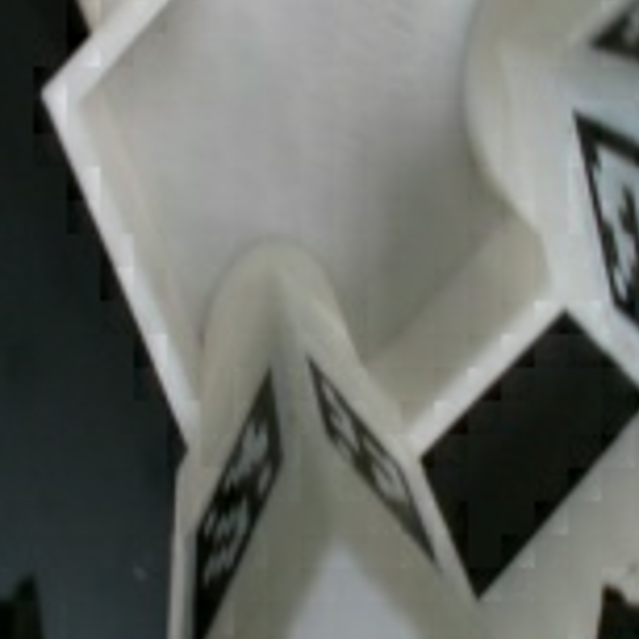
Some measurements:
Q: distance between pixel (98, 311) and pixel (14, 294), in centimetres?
about 1.8 cm

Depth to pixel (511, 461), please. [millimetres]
about 171 mm

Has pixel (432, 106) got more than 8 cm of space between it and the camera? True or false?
true

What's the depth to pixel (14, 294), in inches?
about 5.6 in

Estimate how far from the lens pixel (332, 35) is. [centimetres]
about 14.4 cm

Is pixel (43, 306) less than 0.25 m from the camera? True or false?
true

